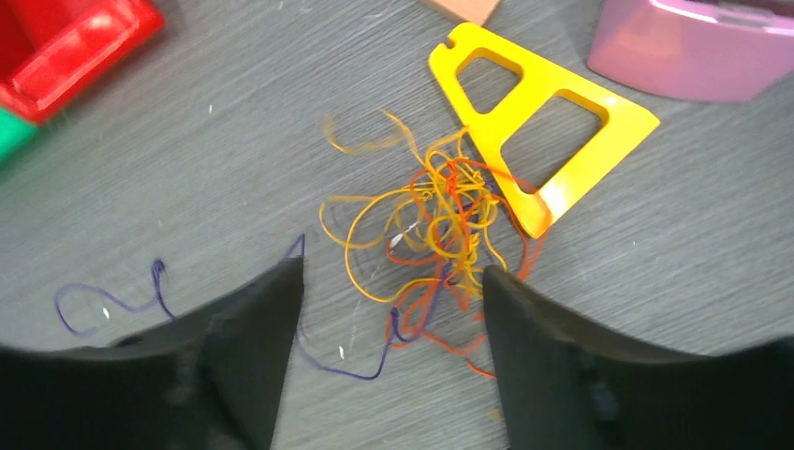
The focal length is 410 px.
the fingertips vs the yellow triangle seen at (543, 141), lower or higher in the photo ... lower
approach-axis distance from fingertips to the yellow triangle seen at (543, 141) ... 11.8 cm
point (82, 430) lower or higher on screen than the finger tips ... lower
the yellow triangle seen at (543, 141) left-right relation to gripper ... right
